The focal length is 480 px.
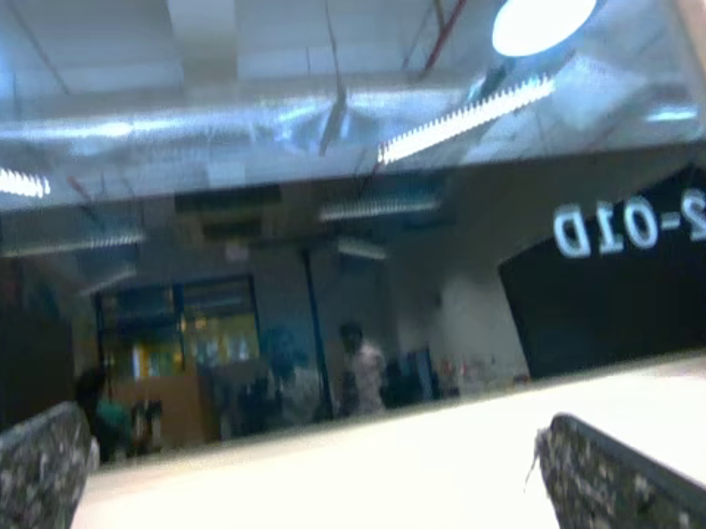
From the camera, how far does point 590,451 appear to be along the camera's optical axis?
83 millimetres

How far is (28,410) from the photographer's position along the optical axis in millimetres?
700

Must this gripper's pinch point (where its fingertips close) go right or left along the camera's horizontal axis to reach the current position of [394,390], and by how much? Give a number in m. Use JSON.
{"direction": "right", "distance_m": 0.076}

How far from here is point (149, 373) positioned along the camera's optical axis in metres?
0.75

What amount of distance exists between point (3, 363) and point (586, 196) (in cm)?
109.7

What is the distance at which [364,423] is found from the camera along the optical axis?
0.76 meters

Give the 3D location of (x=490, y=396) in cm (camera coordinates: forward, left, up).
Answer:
(82.4, -23.3, -22.4)

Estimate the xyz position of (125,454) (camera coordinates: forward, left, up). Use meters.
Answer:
(0.705, 0.347, -0.291)

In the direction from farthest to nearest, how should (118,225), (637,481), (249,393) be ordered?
(118,225) > (249,393) > (637,481)

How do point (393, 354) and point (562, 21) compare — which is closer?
point (393, 354)

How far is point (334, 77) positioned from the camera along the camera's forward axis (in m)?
0.98

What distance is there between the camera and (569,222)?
0.97 metres

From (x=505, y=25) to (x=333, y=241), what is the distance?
60.3cm

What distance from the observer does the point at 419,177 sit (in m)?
0.96

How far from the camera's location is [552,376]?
34.11 inches

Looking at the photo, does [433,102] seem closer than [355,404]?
No

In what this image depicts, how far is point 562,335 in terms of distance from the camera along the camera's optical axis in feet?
2.94

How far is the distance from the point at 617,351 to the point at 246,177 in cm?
76.0

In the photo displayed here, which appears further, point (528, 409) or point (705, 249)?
point (705, 249)

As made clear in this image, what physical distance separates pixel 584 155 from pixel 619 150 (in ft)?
0.26

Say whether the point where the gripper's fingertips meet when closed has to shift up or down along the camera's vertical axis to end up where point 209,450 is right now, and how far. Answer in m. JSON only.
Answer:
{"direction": "down", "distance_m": 0.255}

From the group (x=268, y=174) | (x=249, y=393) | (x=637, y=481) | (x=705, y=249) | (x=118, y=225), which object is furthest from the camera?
(x=705, y=249)

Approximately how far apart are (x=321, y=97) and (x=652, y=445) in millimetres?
860

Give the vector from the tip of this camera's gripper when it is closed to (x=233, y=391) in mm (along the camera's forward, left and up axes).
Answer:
(670, 189, -173)

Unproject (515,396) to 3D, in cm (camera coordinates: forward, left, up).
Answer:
(80.3, -26.8, -21.8)

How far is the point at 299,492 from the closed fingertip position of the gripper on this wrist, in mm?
684

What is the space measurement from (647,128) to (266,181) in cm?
81.0
